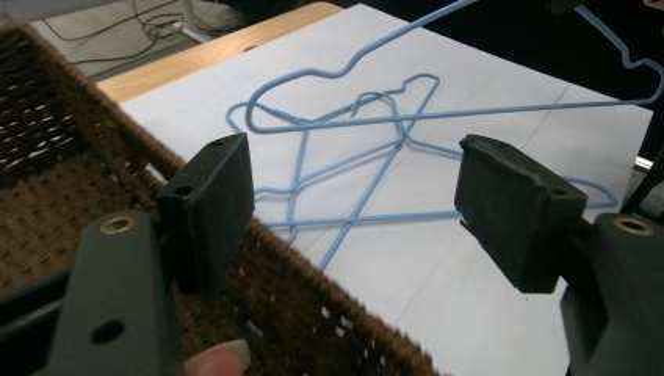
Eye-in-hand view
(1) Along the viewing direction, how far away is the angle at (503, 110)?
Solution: 0.436 metres
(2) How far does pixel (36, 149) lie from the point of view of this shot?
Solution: 0.321 metres
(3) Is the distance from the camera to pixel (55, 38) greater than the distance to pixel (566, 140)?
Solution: yep
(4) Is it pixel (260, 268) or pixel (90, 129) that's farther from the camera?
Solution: pixel (90, 129)
